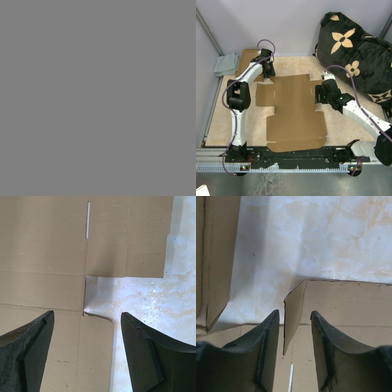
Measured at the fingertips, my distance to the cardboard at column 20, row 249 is 8.1 inches.
